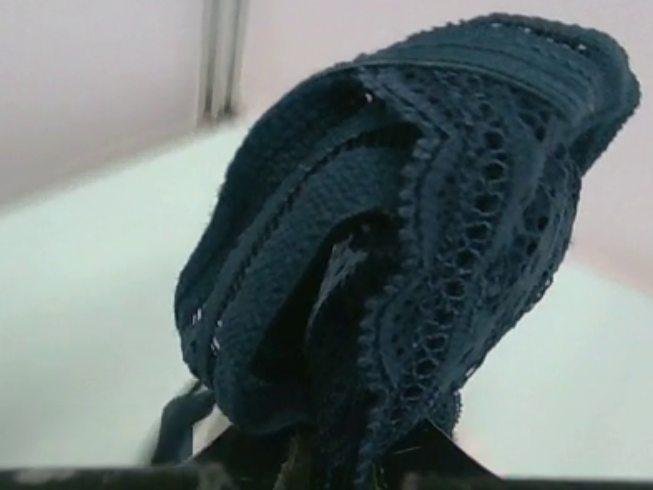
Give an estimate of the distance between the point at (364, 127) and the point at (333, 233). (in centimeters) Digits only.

1.4

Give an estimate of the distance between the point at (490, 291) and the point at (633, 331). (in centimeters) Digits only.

43.8

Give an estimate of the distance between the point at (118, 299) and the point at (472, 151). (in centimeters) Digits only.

35.4

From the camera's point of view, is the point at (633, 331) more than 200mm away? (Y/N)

Y.

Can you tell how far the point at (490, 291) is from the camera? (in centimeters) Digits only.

8.2

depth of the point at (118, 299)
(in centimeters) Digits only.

39.7

